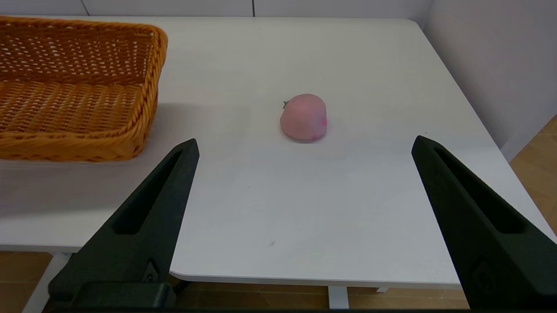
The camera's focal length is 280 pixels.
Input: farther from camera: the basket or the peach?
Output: The basket
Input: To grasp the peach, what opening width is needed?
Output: ~59 millimeters
